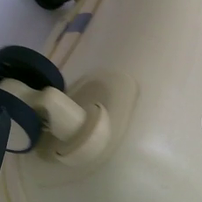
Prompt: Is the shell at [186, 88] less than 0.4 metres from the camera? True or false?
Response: true

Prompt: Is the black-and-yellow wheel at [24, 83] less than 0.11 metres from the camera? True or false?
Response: false

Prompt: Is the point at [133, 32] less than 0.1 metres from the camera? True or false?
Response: false

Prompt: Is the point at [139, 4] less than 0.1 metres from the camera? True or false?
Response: false

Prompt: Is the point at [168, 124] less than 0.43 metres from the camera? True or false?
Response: true

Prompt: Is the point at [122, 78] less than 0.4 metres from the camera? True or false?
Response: true

